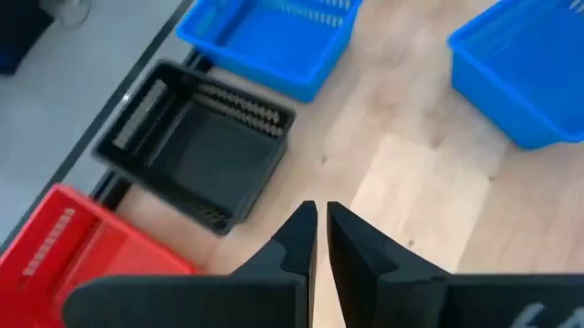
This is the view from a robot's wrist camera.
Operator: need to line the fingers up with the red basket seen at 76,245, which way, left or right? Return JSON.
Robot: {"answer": "left"}
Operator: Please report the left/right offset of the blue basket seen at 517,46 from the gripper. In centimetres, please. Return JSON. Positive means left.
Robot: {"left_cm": -19.5}
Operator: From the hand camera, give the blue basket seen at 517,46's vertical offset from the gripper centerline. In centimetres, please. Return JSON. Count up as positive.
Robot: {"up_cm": 6.8}
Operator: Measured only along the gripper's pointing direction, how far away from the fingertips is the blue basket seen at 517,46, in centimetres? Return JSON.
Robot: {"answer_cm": 19.6}
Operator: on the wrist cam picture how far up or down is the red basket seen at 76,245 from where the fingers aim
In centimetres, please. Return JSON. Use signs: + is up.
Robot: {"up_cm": -10.5}
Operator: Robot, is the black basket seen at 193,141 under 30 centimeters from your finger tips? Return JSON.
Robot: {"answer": true}
